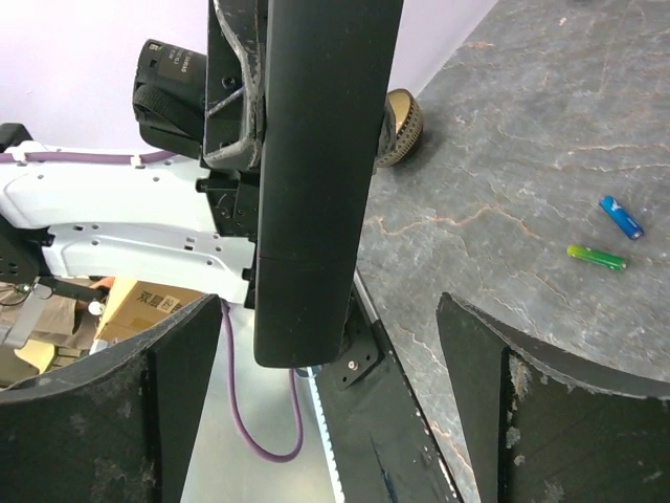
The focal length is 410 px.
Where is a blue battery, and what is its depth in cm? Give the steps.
Location: (612, 209)
Endpoints: (603, 197), (639, 237)
Span in pixels = sqrt((639 - 603)^2 + (237 - 197)^2) = 54 px
Actual span: about 4.2 cm
Depth = focal length * actual span / span in pixels = 410 * 4.2 / 54 = 31.9 cm
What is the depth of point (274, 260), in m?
0.151
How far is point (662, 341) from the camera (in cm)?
26.7
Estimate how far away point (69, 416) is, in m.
0.063
